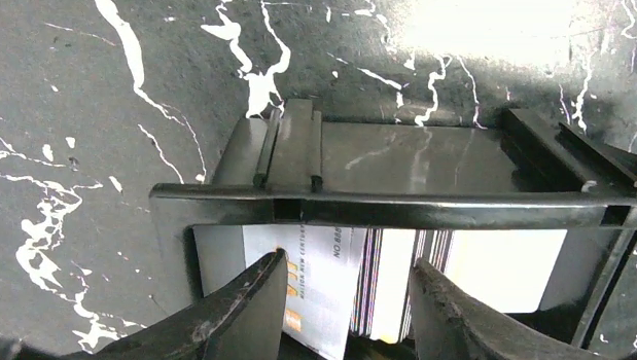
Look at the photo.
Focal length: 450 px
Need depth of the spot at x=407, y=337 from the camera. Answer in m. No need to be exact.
0.21
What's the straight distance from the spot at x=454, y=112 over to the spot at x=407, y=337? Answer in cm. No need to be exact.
11
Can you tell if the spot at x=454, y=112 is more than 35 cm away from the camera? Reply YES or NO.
NO
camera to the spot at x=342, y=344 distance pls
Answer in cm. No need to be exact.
19
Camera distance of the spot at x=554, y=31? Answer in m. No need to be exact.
0.17
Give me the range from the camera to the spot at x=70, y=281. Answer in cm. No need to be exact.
23
